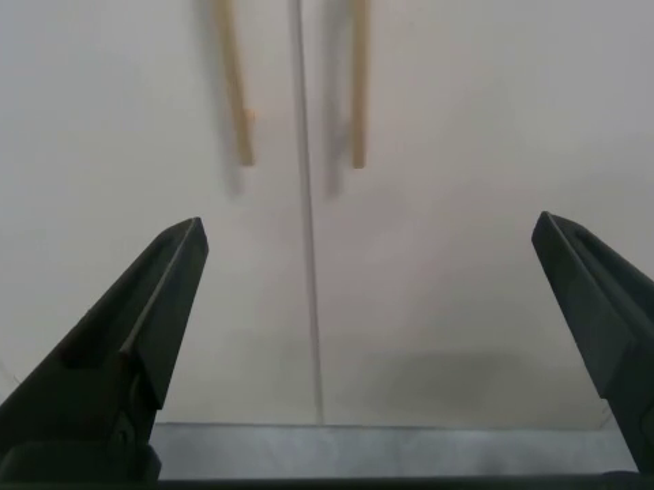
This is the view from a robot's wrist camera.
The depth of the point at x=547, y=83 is 11.5 in.
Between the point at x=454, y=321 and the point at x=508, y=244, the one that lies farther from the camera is the point at x=454, y=321.
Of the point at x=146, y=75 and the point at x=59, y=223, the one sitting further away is the point at x=59, y=223.
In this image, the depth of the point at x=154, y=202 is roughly 14.6 in.
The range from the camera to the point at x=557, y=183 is 13.7 in.
